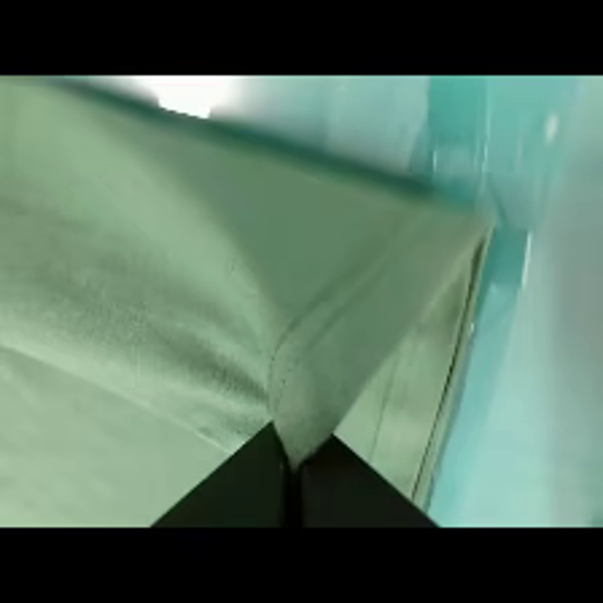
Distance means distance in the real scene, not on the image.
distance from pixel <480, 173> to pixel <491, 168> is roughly 0.4 centimetres
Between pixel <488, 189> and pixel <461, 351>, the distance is 6.5 centimetres.
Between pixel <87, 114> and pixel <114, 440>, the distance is 15.5 centimetres.
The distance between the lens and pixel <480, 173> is 23.4 centimetres.
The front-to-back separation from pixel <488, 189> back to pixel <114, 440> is 7.8 centimetres.
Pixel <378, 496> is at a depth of 11.4 centimetres.
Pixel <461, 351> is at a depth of 25.5 centimetres.
